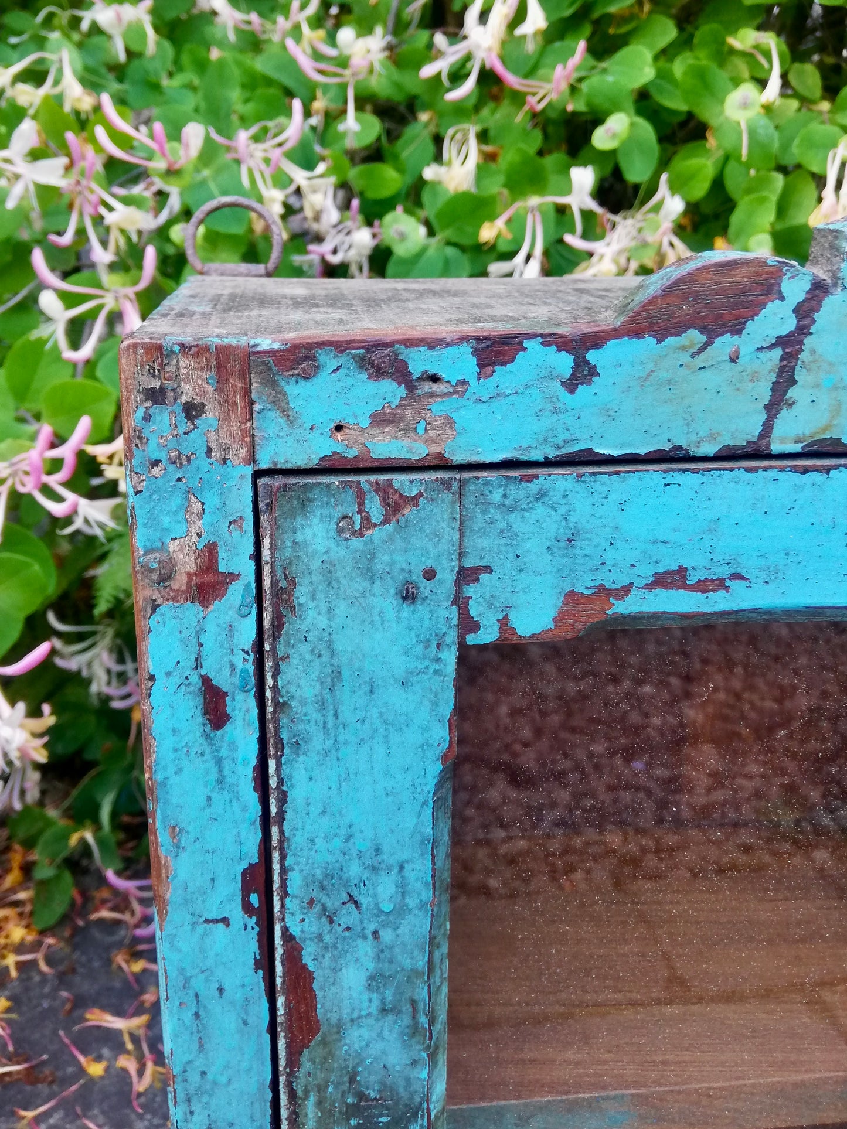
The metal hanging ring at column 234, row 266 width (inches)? I'd estimate 1.3 in.
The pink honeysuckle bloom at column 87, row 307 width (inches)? I'd estimate 1.7 in.
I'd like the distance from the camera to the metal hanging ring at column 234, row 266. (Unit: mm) I'd say 421 mm.
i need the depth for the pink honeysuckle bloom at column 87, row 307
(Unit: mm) Depth: 420 mm.
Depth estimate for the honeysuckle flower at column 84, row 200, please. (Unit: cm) I'd estimate 42.7 cm.
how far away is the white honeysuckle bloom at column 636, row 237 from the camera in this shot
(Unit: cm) Around 44.5 cm.
